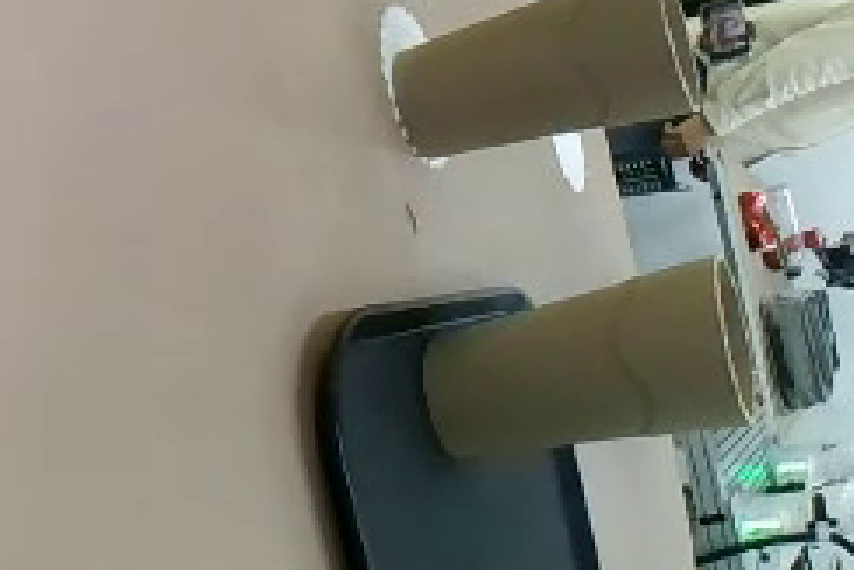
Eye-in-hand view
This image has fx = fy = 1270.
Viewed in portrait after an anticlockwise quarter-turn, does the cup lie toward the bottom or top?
top
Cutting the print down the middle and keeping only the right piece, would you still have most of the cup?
yes
